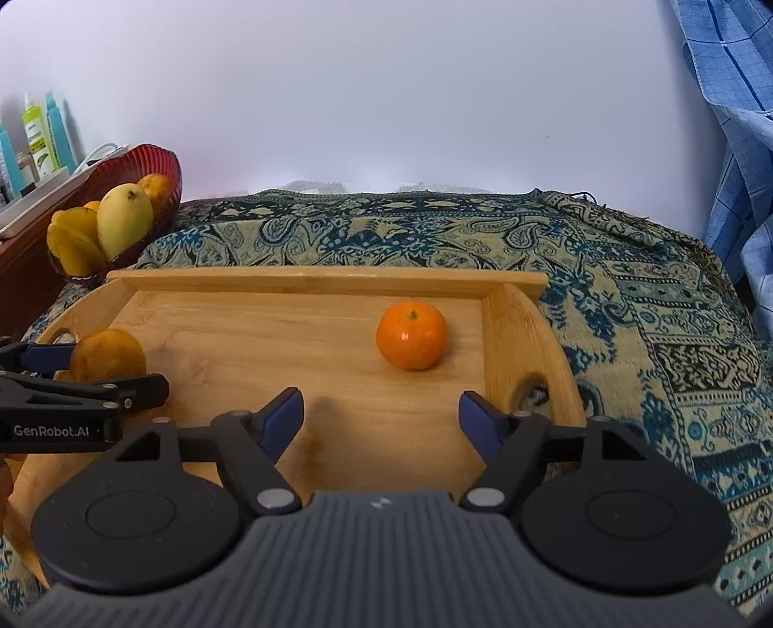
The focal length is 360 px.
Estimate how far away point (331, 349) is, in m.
0.207
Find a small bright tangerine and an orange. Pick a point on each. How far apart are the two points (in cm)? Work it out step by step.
Small bright tangerine: at (411, 334), depth ~ 17.7 cm
Orange: at (107, 355), depth ~ 16.1 cm
Difference across the image ~ 17.2 cm
Depth difference = 17.7 - 16.1 = 1.6 cm
Total distance = sqrt(difference across the image**2 + depth difference**2) = sqrt(17.2**2 + 1.6**2) = 17.3 cm
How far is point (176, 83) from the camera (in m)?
0.427
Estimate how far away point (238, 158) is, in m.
0.507
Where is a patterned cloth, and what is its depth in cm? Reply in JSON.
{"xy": [628, 309], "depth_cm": 22.4}
